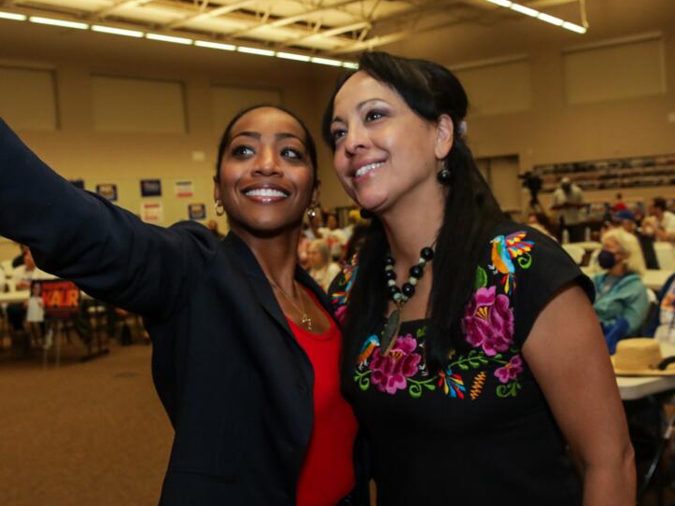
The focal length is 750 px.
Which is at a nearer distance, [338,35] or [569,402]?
[569,402]

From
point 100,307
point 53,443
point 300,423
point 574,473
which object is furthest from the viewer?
point 100,307

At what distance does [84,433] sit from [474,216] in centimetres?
481

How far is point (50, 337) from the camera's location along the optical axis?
8.41 m

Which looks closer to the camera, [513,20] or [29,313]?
[29,313]

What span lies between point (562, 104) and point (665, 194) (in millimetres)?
3020

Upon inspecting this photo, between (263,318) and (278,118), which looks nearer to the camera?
(263,318)

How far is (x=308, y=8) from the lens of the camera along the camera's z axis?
16.3 metres

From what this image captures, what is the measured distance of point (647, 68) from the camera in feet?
53.7

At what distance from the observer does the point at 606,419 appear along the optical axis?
4.04 ft

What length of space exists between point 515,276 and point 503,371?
156 mm

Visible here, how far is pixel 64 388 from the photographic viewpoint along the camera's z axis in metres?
7.00

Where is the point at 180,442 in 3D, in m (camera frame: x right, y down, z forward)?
(-0.25, 0.30, 1.17)

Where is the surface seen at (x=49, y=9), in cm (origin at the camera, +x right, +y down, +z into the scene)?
(-547, -463, 1371)

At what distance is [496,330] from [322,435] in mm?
359

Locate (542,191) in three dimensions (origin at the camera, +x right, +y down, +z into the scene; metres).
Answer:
(4.78, -1.44, 17.70)

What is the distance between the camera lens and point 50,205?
0.95 metres

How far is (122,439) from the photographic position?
5.29 metres

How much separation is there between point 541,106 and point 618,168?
7.46ft

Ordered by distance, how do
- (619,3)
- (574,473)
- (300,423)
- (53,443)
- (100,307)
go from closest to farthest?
1. (300,423)
2. (574,473)
3. (53,443)
4. (100,307)
5. (619,3)

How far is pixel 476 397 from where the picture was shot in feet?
4.11

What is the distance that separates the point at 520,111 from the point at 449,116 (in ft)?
56.5

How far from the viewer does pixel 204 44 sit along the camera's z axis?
15.0m
